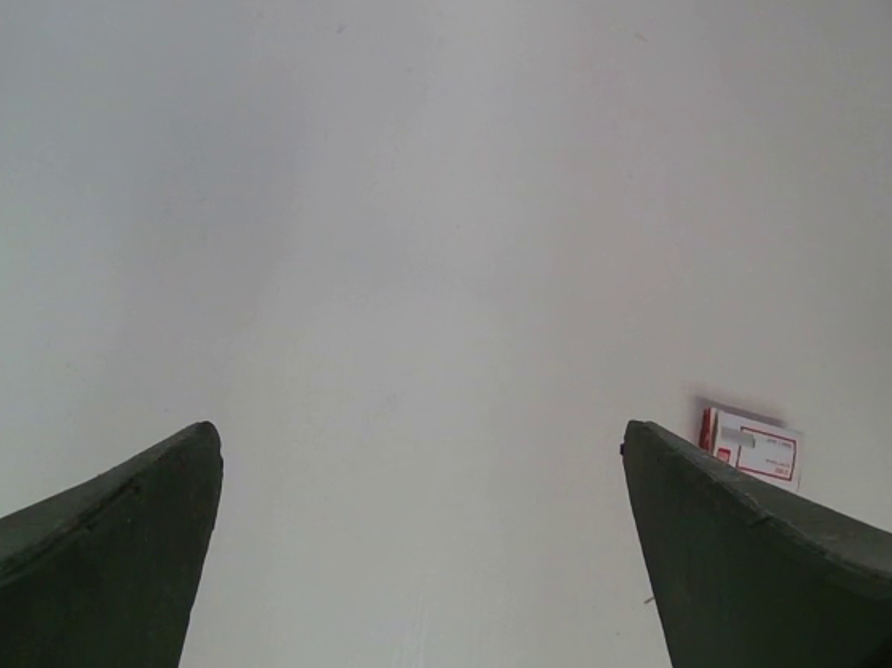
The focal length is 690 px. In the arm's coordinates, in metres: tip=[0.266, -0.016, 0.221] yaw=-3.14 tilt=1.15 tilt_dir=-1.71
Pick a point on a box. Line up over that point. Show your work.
Box: pixel (752, 445)
Going straight down, the gripper lands at: (296, 489)
Offset right in the image ≈ 0.276 m
Offset up in the image ≈ 0.031 m
Image right, in the arm's axes = (cos(yaw), sin(yaw)) = (cos(-3.14), sin(-3.14)) = (-1.000, -0.002)
Image up, in the arm's axes = (-sin(yaw), cos(yaw)) = (0.002, -1.000)
Move = offset right · image right + offset up · image up = 0.276 · (-1.000, -0.002) + 0.031 · (0.002, -1.000) = (-0.276, -0.032) m
Goal = tip + move = (0.266, -0.016) + (-0.276, -0.032) = (-0.010, -0.048) m
Distance to move = √((-0.276)² + (-0.032)²) = 0.278 m
Lined up before moving (within 0.02 m)? 0.278 ≥ 0.02, so no
